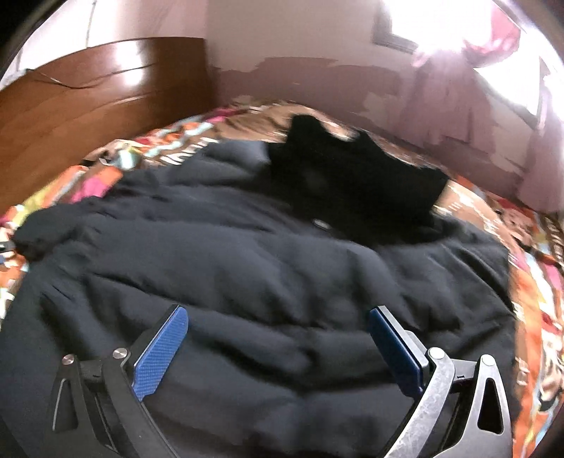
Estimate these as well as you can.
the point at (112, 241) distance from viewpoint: 0.170m
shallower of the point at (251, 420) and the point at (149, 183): the point at (251, 420)
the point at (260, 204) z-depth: 0.232m
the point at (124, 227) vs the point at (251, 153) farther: the point at (251, 153)
